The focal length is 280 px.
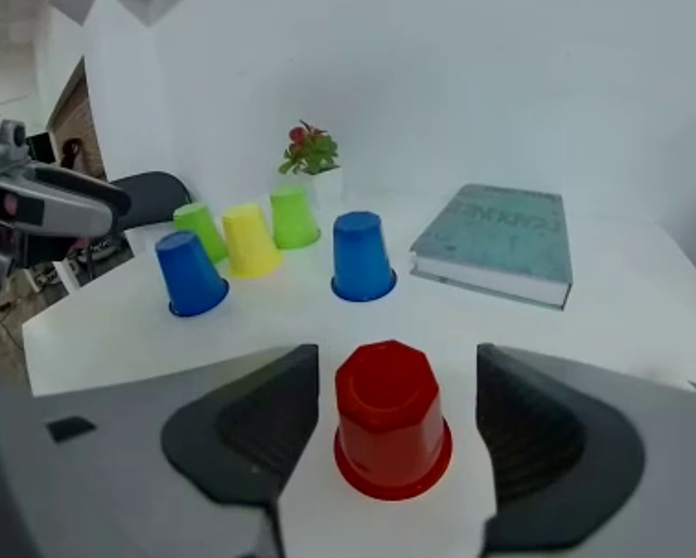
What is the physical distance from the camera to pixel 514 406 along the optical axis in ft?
0.244

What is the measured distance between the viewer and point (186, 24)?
586 mm

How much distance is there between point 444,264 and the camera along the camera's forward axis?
0.283m

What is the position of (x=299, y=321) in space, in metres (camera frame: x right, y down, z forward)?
(-0.048, 0.042, 0.284)

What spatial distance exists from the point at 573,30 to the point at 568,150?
7.42 inches

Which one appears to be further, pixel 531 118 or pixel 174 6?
pixel 174 6

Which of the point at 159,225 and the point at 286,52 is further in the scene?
the point at 159,225

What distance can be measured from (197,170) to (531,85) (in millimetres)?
1027

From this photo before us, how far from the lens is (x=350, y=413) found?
0.124m

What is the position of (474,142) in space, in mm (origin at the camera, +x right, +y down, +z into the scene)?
(211, -225, 399)

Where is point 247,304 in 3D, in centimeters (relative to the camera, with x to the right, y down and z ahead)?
(-11.1, 3.0, 31.4)

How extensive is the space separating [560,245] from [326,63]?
0.527 metres

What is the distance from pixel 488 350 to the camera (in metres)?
0.094

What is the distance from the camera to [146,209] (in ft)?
2.980

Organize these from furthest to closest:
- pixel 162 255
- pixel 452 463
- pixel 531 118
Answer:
pixel 531 118, pixel 162 255, pixel 452 463

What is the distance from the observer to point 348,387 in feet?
0.433

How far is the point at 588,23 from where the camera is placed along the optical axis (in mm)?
194

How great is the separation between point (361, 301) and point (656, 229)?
1.576 feet

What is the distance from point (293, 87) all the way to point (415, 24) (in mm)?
303

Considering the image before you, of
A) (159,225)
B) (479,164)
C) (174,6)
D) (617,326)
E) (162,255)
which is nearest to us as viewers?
(617,326)

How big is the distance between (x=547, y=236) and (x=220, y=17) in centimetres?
89.2

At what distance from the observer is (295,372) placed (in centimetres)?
9.1

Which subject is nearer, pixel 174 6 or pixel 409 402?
pixel 409 402
